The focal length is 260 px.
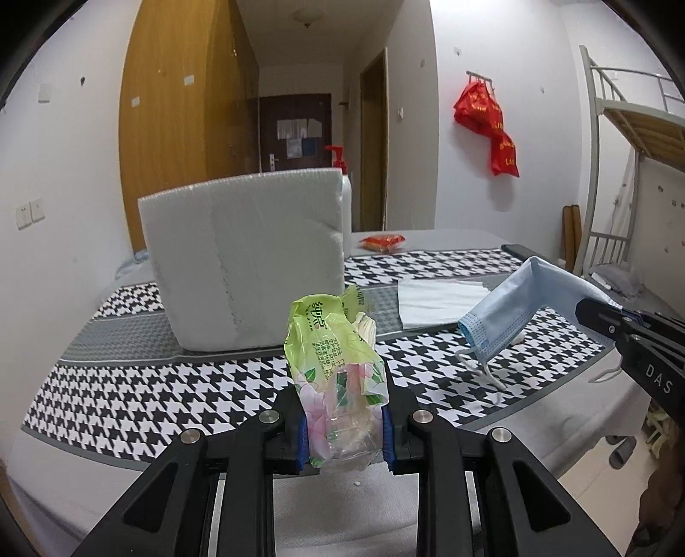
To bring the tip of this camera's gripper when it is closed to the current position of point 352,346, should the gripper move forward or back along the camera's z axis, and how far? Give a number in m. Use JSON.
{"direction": "back", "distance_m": 0.030}

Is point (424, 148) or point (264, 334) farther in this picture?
point (424, 148)

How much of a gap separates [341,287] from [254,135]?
3.350 meters

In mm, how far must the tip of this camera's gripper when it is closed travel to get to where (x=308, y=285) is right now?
108

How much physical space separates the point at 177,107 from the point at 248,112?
5.346ft

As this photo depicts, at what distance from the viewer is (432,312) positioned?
28.4 centimetres

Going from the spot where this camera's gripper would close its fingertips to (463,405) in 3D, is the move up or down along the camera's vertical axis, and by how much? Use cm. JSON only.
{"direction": "down", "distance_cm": 5.0}

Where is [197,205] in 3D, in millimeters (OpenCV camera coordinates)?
(-114, -72, 172)

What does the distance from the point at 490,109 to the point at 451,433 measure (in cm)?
163.5

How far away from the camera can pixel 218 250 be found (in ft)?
0.634

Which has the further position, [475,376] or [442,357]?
[442,357]

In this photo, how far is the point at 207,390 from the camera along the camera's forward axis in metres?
0.197

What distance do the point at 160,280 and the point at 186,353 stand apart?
8.6cm

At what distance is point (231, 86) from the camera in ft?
4.582

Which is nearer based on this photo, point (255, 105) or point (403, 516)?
point (403, 516)

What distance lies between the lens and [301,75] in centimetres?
273.6

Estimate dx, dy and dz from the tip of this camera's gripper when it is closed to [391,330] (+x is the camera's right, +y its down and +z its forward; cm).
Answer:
(5.0, -0.1, 14.4)

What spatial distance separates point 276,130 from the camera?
3095 mm

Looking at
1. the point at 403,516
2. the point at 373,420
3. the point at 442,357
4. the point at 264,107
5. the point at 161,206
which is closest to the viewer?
the point at 373,420

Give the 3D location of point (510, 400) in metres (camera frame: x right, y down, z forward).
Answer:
(0.140, 0.086, 0.178)

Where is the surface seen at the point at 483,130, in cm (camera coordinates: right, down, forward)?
(79.6, -95.9, 112.7)

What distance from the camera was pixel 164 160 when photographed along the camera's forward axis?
1.043m

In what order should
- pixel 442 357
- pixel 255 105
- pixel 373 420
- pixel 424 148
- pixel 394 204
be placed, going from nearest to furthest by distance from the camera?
pixel 373 420, pixel 442 357, pixel 424 148, pixel 394 204, pixel 255 105

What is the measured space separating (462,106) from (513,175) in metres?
0.554

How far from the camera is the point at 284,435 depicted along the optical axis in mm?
73

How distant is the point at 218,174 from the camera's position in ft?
4.475

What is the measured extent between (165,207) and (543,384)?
1.194 feet
